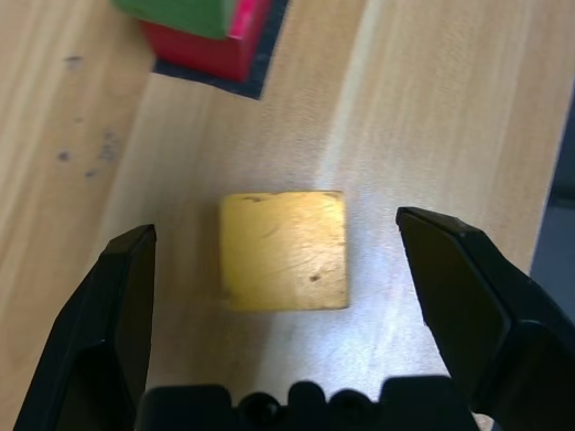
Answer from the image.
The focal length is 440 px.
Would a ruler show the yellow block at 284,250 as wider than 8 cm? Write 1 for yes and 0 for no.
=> 0
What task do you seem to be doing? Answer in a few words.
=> Picking up a block
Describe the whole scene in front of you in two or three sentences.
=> A worn yellow block sits on a light wooden surface between two black gripper fingers. Near the top edge, green and red objects are stacked on something dark and flat. The wood has a few dark marks on the left and a shiny reflection near the yellow block.
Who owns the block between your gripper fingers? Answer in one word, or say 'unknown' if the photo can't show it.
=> Unknown
